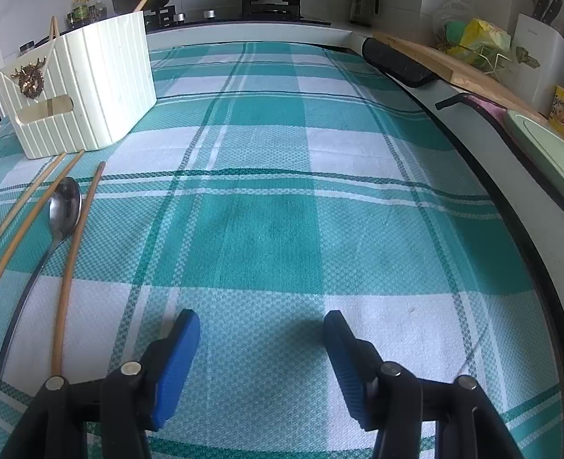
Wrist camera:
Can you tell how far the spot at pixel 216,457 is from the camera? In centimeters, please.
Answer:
Maybe 8 centimeters.
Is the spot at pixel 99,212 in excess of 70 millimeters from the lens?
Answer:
yes
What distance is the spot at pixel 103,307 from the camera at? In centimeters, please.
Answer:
That's 12 centimeters.
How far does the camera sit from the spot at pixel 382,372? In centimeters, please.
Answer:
7 centimeters or so.
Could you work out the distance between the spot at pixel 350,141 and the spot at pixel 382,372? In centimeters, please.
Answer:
approx 21 centimeters
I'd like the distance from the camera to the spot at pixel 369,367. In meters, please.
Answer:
Looks like 0.08 meters.
